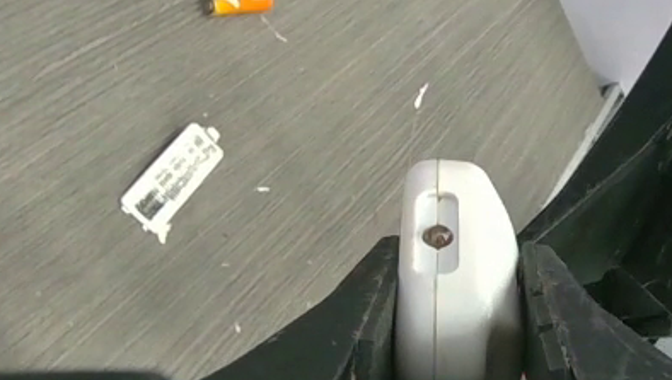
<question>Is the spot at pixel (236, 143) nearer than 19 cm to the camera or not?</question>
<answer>No</answer>
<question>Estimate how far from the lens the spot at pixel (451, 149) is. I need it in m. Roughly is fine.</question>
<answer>Estimated at 0.55 m.</answer>
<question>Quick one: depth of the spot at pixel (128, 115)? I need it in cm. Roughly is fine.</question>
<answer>38 cm, roughly.</answer>
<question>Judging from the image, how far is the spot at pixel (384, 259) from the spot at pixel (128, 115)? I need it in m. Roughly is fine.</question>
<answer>0.27 m or so.</answer>
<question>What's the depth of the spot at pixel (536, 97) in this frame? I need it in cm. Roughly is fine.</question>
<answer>The spot at pixel (536, 97) sits about 66 cm away.</answer>
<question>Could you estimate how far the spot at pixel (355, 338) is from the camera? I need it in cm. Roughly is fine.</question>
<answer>About 9 cm.</answer>
